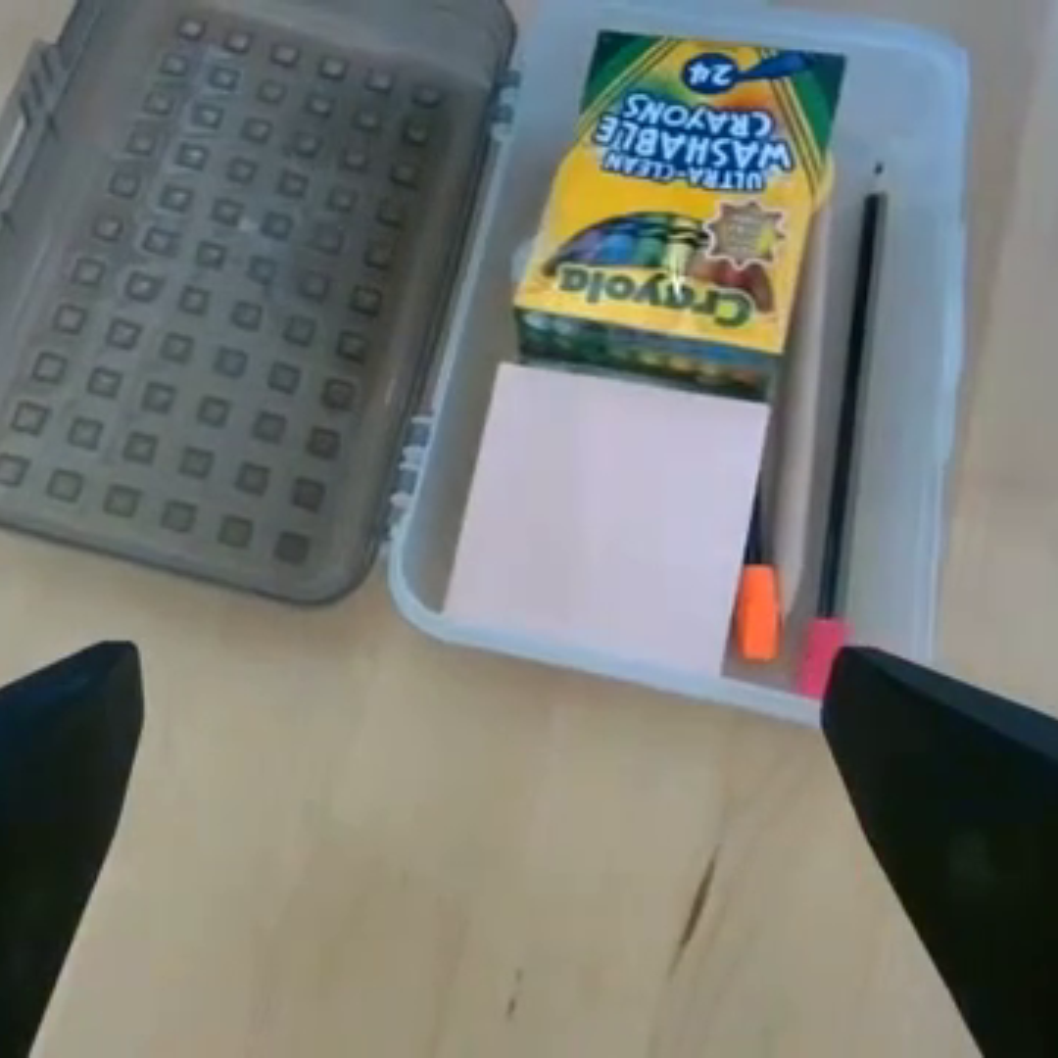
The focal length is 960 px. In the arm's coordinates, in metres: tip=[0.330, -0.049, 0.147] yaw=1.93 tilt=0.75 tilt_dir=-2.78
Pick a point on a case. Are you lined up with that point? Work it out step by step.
Case: pixel (906, 351)
Spot straight below the gripper: (441, 840)
Error right in the image ≈ 0.141 m
Error up in the image ≈ 0.135 m
Image right, in the arm's axes = (cos(yaw), sin(yaw)) = (cos(1.93), sin(1.93)) = (-0.352, 0.936)
Image up, in the arm's axes = (-sin(yaw), cos(yaw)) = (-0.936, -0.352)
Move = error right × image right + error up × image up = 0.141 × (-0.352, 0.936) + 0.135 × (-0.936, -0.352) = (-0.176, 0.084) m
Goal = tip + move = (0.330, -0.049) + (-0.176, 0.084) = (0.154, 0.035) m
Length of the move = √((-0.176)² + 0.084²) = 0.195 m
Lined up (within 0.02 m)? 0.195 ≥ 0.02, so no
